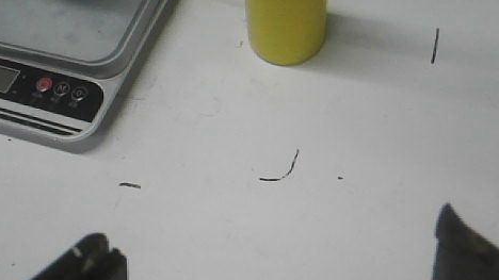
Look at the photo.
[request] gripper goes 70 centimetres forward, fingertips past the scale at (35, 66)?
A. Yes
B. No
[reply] A.
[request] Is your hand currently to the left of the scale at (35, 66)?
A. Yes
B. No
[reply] B.
